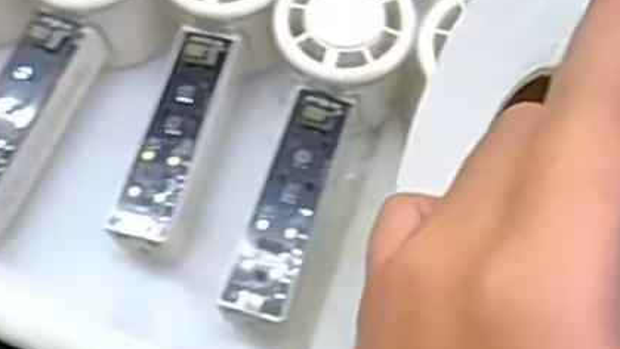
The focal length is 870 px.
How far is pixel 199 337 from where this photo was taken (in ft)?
1.151

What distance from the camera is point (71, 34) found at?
1.212 ft

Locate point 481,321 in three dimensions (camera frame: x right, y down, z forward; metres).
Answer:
(0.029, 0.025, 0.151)

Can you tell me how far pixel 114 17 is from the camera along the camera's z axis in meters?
0.378

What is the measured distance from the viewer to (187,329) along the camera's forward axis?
1.156 ft

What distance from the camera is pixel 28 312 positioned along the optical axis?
1.187 ft

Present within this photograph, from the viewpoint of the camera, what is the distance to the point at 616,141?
0.157m

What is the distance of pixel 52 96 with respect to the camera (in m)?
0.367

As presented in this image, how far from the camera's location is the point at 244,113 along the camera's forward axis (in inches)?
15.64

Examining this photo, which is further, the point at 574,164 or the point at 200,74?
the point at 200,74

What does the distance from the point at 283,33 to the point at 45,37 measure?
0.326 ft

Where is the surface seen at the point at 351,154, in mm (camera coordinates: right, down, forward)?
(18, -9, 380)

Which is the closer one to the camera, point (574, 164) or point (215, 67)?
point (574, 164)

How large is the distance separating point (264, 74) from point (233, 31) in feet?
0.098

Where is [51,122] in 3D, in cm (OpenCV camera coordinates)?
(-10.9, -2.2, 36.8)

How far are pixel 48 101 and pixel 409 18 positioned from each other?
0.505 ft

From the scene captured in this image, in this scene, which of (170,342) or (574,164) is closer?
(574,164)

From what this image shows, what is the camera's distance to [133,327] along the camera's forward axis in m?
0.355

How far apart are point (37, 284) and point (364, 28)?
0.171 metres

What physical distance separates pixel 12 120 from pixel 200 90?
7.6cm

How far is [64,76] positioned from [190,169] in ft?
0.233
